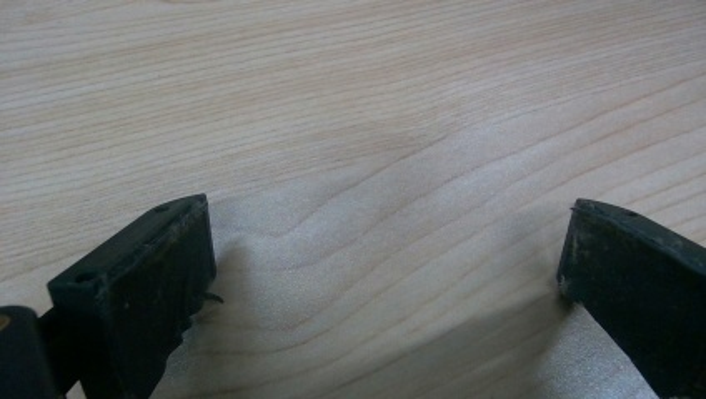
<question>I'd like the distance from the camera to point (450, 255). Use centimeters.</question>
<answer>10.1</answer>
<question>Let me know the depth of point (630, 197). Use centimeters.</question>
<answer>10.9</answer>
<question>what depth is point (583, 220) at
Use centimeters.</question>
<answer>7.7</answer>
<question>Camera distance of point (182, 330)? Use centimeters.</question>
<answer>7.5</answer>
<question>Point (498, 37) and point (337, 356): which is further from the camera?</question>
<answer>point (498, 37)</answer>
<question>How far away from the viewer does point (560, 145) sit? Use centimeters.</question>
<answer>11.6</answer>
